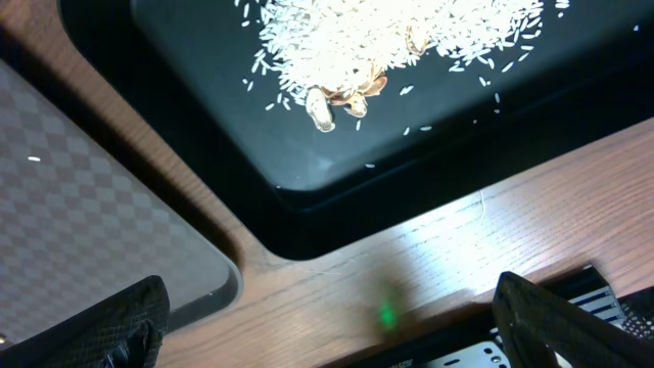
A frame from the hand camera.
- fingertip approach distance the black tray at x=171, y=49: 4.8 inches.
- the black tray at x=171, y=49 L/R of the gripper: Left.
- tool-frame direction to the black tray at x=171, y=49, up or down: Up.
